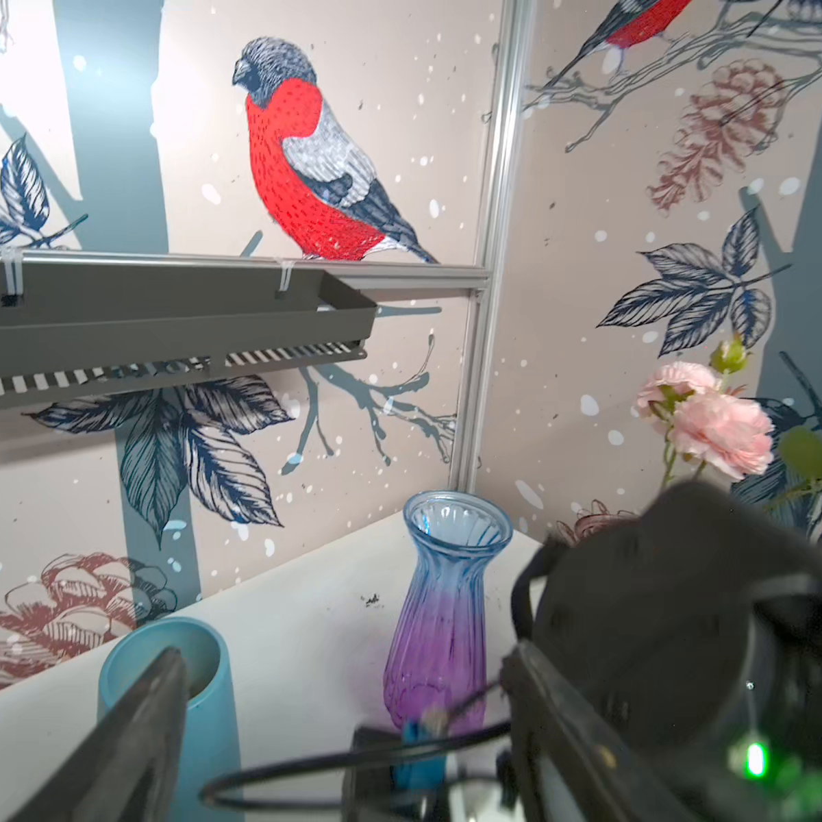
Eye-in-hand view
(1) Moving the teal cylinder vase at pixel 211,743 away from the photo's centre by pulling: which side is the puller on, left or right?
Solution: left
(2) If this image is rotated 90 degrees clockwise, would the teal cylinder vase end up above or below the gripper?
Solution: above
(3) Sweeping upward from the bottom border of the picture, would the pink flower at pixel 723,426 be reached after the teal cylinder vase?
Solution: yes
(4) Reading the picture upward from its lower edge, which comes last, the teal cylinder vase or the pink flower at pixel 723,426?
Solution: the pink flower
